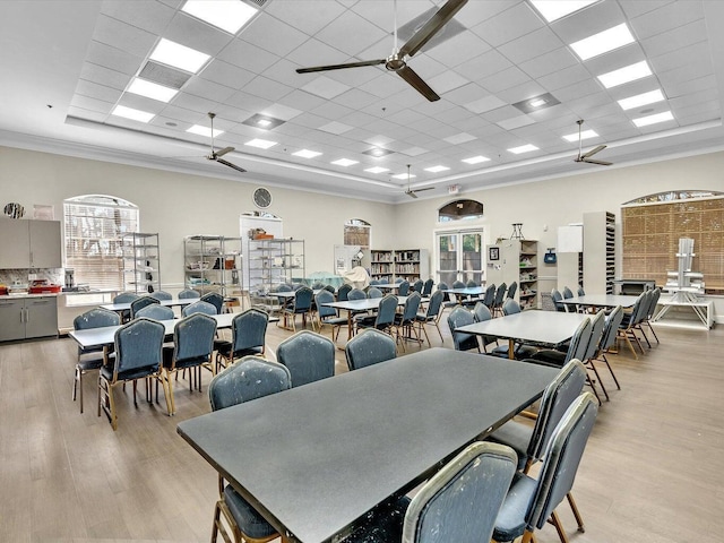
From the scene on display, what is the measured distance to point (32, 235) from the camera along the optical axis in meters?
6.84

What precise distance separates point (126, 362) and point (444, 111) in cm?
538

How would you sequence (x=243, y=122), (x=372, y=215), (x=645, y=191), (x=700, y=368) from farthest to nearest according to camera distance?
(x=372, y=215) → (x=645, y=191) → (x=243, y=122) → (x=700, y=368)

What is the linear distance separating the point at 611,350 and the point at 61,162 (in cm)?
991

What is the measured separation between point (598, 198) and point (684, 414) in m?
6.99

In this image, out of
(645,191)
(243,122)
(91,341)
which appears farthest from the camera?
(645,191)

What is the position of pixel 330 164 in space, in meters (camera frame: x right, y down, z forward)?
(-0.73, -2.52, 9.20)

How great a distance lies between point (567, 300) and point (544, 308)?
13.3 feet

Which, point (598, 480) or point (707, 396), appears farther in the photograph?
point (707, 396)

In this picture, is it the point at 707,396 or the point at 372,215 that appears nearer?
the point at 707,396

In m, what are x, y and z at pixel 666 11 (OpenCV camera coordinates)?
(2.86, -2.44, 3.67)

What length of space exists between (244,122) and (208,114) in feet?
1.98

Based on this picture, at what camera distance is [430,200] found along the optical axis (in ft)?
41.1

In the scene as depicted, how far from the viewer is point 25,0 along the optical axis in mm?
3260

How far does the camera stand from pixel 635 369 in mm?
4824

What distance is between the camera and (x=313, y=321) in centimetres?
874

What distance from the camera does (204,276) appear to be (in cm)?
904

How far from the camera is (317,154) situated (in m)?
8.38

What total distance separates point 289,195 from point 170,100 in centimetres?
523

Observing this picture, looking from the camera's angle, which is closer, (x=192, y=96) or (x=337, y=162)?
(x=192, y=96)

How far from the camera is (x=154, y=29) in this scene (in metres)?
3.86

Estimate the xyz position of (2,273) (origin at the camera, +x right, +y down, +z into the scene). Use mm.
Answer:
(-6336, 30, 6898)

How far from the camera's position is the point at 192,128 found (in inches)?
265
